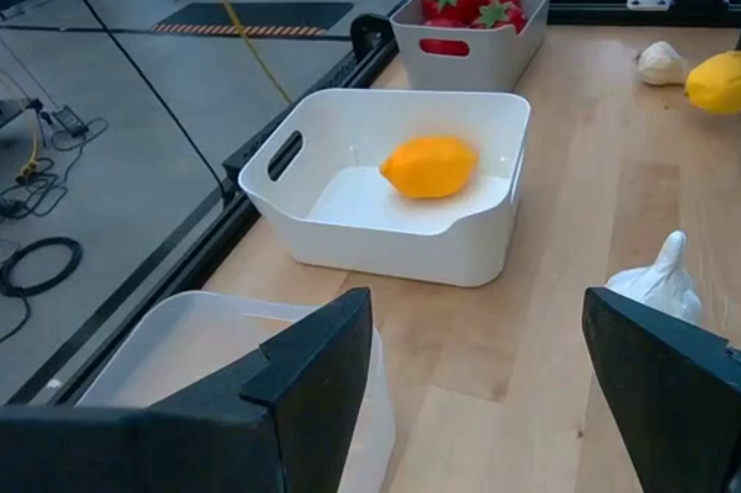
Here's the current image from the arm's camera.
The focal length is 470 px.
Would rotating the camera to the left push the lemon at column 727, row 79 further from the centre of view?
yes
If the gripper was sweeping rightward in the camera view to line up with the lemon and stopped now, which describes its error, stopped short or overshot?
stopped short
